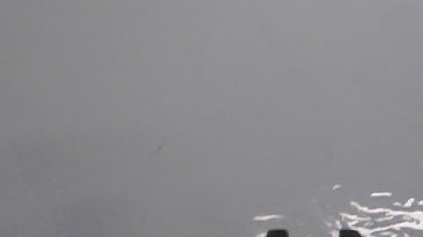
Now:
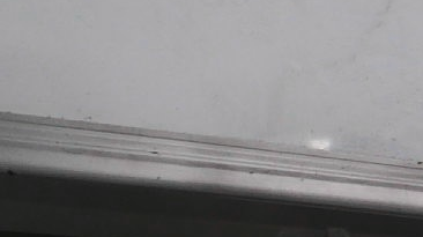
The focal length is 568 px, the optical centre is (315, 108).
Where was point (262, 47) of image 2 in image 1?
out of view
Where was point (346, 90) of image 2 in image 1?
out of view
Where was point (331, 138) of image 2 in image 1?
out of view
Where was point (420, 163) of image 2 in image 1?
out of view
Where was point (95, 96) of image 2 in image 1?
out of view
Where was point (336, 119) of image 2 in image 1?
out of view
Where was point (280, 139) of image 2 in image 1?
out of view
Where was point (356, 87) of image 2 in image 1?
out of view
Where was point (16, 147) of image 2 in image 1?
out of view
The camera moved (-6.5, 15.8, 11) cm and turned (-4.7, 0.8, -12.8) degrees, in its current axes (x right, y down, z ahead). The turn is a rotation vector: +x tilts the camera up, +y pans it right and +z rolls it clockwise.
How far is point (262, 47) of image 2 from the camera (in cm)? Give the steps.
Same point in image 1: out of view, so can't triangulate
Estimated depth ≈ 20.1 cm
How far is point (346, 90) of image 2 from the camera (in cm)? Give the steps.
Same point in image 1: out of view, so can't triangulate
Estimated depth ≈ 20.7 cm
